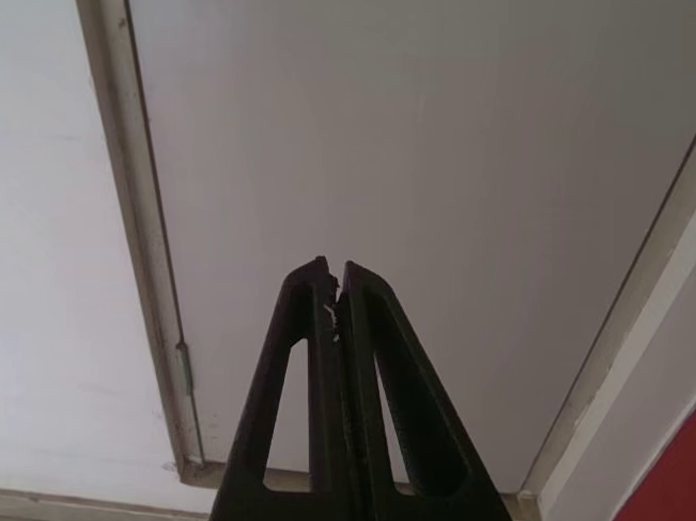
camera depth of the spot at (181, 464): 40.3 in
camera depth of the spot at (526, 18): 22.6 in
camera depth of the spot at (77, 226): 27.4 in
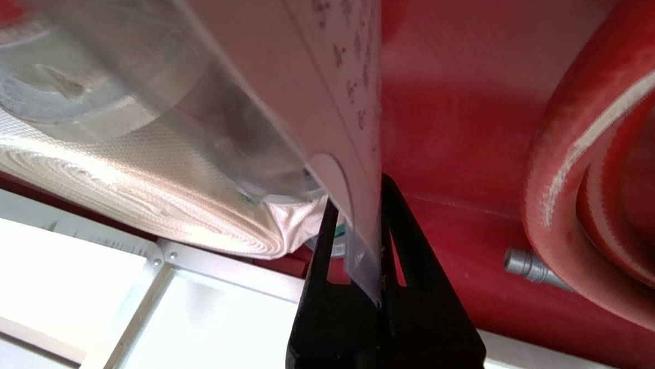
camera depth of the spot at (45, 167): 10.1 in
camera depth of the spot at (22, 338): 18.5 in
camera depth of the spot at (565, 365): 12.8 in
